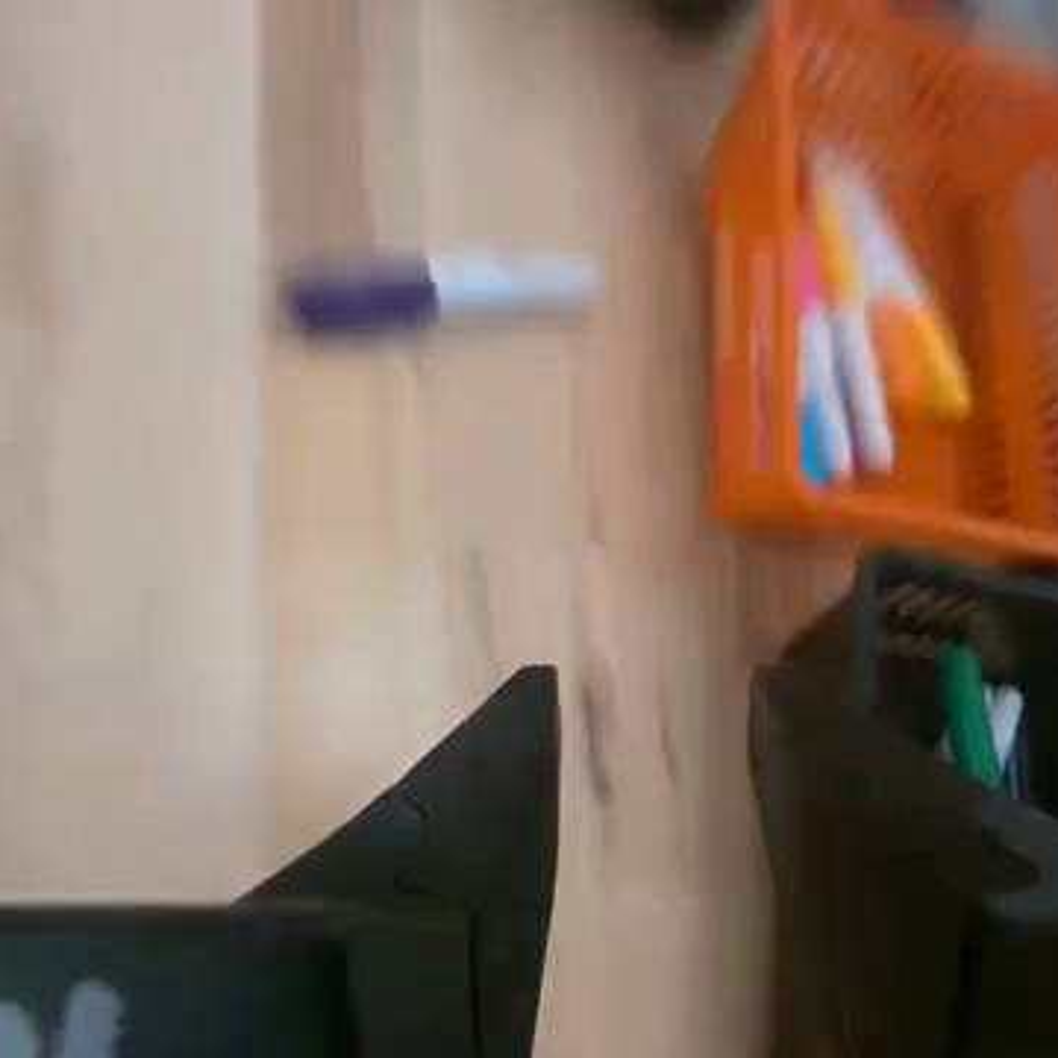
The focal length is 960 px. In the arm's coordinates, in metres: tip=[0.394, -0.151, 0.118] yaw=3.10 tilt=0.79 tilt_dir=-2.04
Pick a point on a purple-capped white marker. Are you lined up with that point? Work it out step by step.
Purple-capped white marker: pixel (412, 292)
Where the gripper would land if lowered vertically: (399, 783)
Gap right in the picture ≈ -0.007 m
Gap up in the picture ≈ 0.122 m
Picture right, in the arm's axes = (cos(yaw), sin(yaw)) = (cos(3.10), sin(3.10)) = (-0.999, 0.042)
Picture up, in the arm's axes = (-sin(yaw), cos(yaw)) = (-0.042, -0.999)
Move = gap right × picture right + gap up × picture up = -0.007 × (-0.999, 0.042) + 0.122 × (-0.042, -0.999) = (0.002, -0.122) m
Target = tip + move = (0.394, -0.151) + (0.002, -0.122) = (0.396, -0.273) m
Distance to move = √(0.002² + (-0.122)²) = 0.122 m
Lined up (within 0.02 m)? 0.122 ≥ 0.02, so no
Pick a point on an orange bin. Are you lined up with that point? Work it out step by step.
Orange bin: pixel (965, 127)
Where the gripper would land if lowered vertically: (399, 783)
Gap right in the picture ≈ 0.153 m
Gap up in the picture ≈ 0.199 m
Picture right, in the arm's axes = (cos(yaw), sin(yaw)) = (cos(3.10), sin(3.10)) = (-0.999, 0.042)
Picture up, in the arm's axes = (-sin(yaw), cos(yaw)) = (-0.042, -0.999)
Move = gap right × picture right + gap up × picture up = 0.153 × (-0.999, 0.042) + 0.199 × (-0.042, -0.999) = (-0.161, -0.192) m
Target = tip + move = (0.394, -0.151) + (-0.161, -0.192) = (0.233, -0.343) m
Distance to move = √((-0.161)² + (-0.192)²) = 0.251 m
Lined up (within 0.02 m)? 0.251 ≥ 0.02, so no
